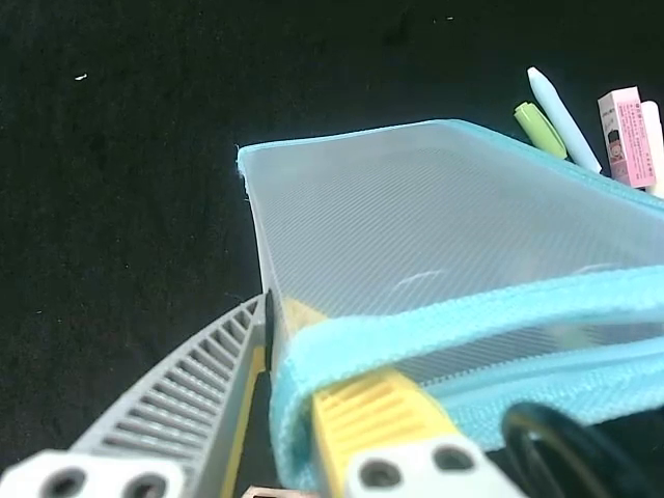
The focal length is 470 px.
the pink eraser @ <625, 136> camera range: 0.29 meters
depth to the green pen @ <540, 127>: 0.29 meters
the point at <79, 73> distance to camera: 0.29 meters
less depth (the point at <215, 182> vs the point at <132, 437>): The point at <132, 437>
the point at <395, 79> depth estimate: 0.29 meters
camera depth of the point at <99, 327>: 0.28 meters
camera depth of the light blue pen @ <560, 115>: 0.29 meters
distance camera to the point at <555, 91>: 0.29 meters
